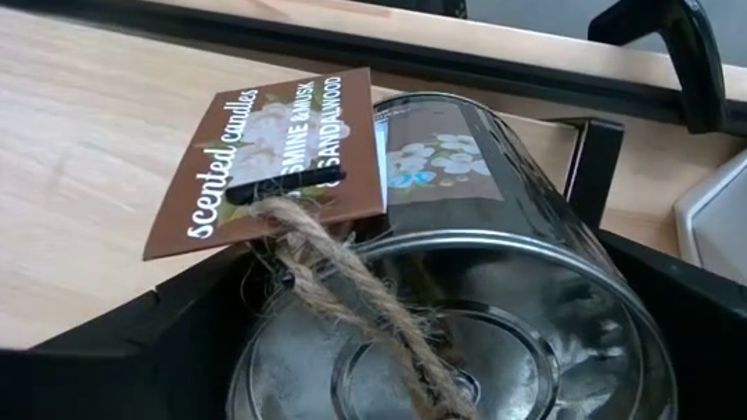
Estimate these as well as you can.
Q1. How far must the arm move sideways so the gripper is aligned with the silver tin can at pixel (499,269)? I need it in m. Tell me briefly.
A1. Approximately 0.006 meters right.

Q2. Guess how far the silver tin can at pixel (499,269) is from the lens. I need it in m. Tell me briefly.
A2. Close to 0.070 meters.

